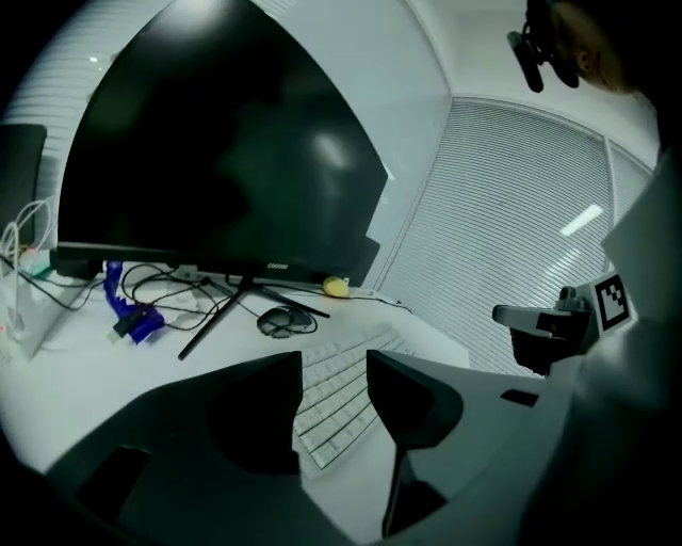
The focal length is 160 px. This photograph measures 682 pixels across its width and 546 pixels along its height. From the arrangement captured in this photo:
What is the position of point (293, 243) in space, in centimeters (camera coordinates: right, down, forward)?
(-8.5, -5.4, 29.2)

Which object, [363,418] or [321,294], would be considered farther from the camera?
[321,294]

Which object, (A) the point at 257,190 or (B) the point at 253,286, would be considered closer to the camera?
(A) the point at 257,190

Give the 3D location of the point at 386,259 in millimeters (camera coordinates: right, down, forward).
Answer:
(286, -78, 946)

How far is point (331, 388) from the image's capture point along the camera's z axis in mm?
202

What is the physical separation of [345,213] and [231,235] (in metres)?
0.268

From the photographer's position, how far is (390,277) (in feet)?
3.162

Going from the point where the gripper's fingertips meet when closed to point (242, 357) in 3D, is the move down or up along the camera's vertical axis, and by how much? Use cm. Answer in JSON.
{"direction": "down", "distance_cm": 6.9}

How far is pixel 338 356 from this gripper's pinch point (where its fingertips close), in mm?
197

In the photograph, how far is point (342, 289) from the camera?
55.6cm

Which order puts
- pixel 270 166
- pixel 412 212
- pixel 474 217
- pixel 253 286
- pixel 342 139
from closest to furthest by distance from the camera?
pixel 270 166
pixel 342 139
pixel 253 286
pixel 474 217
pixel 412 212

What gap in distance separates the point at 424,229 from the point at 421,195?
0.738 feet

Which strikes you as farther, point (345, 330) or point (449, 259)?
point (449, 259)

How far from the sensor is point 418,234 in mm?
875

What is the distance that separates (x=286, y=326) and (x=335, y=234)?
0.783 ft

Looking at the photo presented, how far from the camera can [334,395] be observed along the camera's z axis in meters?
0.192

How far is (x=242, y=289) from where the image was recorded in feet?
1.024

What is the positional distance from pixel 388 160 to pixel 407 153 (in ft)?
0.573

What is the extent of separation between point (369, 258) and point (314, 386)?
2.016 feet

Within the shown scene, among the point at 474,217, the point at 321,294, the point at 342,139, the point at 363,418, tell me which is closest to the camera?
the point at 363,418

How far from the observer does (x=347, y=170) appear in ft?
1.051

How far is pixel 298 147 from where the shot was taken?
211 mm

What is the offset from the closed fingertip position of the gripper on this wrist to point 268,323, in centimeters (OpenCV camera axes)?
(-12.7, 3.3, 14.1)

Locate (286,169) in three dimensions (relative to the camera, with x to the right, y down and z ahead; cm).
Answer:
(-8.0, -15.8, 21.4)

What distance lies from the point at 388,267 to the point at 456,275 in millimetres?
390

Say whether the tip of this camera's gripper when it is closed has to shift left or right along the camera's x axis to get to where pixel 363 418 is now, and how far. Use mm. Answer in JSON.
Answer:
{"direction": "right", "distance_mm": 25}

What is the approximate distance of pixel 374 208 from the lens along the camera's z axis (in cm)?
49.4
